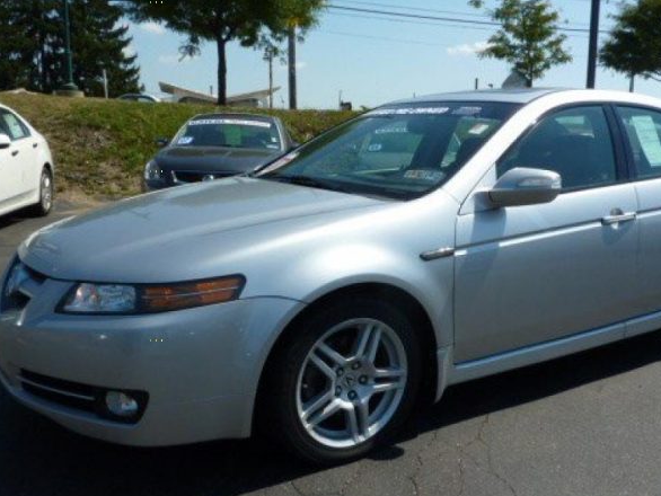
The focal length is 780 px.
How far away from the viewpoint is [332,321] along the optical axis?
310 centimetres

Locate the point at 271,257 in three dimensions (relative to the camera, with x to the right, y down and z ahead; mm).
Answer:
(-225, 37, 3008)

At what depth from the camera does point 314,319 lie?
3.05 meters

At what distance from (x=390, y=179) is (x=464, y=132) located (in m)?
0.46

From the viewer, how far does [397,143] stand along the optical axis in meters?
4.16

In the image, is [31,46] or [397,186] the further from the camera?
[31,46]

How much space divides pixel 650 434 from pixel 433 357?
1139 millimetres

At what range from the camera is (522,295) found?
11.9 ft

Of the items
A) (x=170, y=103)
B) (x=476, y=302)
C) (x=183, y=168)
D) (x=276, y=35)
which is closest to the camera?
(x=476, y=302)

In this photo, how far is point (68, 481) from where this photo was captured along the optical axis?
122 inches

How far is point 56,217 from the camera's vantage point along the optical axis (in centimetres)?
1100

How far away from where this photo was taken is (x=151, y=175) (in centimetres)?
882

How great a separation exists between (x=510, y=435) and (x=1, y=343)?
225cm

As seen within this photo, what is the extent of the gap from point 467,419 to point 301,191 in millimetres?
1382

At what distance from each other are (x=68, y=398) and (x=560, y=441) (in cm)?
214

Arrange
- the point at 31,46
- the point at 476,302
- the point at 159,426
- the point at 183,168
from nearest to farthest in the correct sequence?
the point at 159,426
the point at 476,302
the point at 183,168
the point at 31,46

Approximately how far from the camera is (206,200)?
3.77m

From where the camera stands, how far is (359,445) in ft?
10.8

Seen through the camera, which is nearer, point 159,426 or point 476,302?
point 159,426

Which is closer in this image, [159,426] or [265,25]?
[159,426]

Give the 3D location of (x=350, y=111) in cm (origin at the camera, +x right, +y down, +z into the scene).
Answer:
(67, -454, 2616)

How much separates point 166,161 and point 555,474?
6613mm

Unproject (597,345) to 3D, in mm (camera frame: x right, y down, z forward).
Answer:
(1416, 517, 4058)
